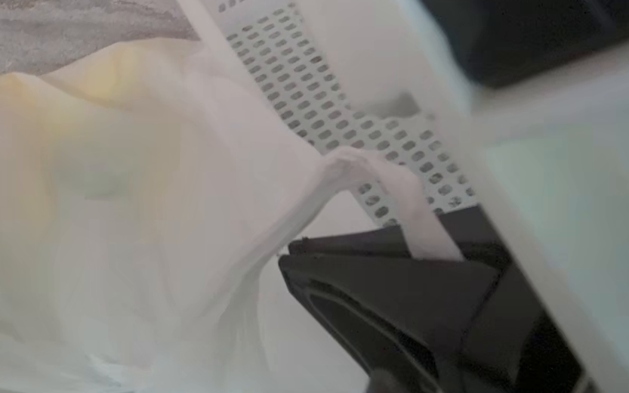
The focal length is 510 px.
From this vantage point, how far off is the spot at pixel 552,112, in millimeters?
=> Seen from the camera, the spot at pixel 552,112 lies at a depth of 72 millimeters.
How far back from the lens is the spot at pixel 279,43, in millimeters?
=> In this image, the depth of the spot at pixel 279,43 is roughly 441 millimeters.
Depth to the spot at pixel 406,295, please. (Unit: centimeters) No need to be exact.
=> The camera is separated from the spot at pixel 406,295 by 13 centimeters.
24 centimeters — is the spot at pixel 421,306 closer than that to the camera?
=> Yes
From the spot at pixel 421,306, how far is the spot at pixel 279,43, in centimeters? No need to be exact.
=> The vector from the spot at pixel 421,306 to the spot at pixel 279,43 has a length of 35 centimeters.
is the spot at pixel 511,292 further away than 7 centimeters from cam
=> Yes
